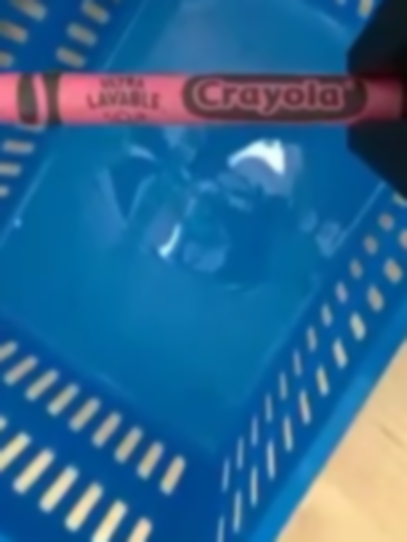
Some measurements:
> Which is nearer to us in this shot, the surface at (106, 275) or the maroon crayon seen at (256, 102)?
the maroon crayon seen at (256, 102)
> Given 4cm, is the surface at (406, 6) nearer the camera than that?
nope
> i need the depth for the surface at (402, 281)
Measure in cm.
12.8cm
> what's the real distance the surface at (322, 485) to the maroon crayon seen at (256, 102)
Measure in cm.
12.9cm
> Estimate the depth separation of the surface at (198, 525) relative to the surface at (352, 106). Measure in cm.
7.6cm
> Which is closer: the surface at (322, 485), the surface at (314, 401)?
the surface at (314, 401)
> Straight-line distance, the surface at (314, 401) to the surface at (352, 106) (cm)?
7.1cm
